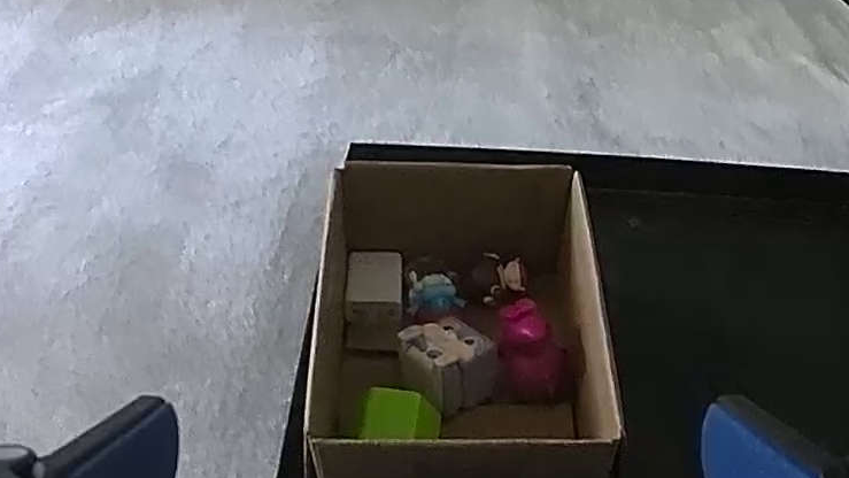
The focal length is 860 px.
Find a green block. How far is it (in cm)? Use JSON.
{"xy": [400, 415], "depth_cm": 40.4}
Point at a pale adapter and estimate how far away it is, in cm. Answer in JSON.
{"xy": [375, 288], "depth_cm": 49.7}
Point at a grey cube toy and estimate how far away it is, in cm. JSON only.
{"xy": [449, 355], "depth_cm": 43.7}
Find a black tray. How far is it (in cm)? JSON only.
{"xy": [754, 309], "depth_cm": 53.0}
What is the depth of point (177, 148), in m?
0.643
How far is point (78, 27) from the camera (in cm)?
78.9
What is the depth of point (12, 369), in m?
0.473
